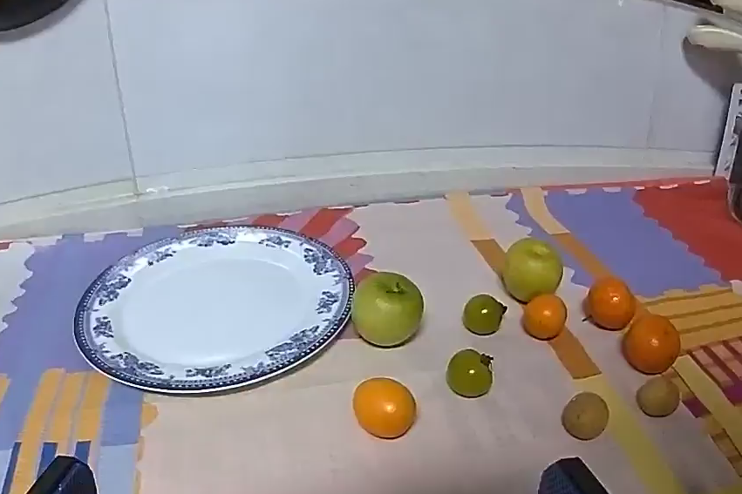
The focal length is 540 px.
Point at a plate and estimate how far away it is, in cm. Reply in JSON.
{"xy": [115, 320], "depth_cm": 39.7}
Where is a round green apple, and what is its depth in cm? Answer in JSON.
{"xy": [387, 308], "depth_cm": 34.1}
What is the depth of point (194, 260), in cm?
46.7
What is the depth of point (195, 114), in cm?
47.3
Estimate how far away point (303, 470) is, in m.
0.28
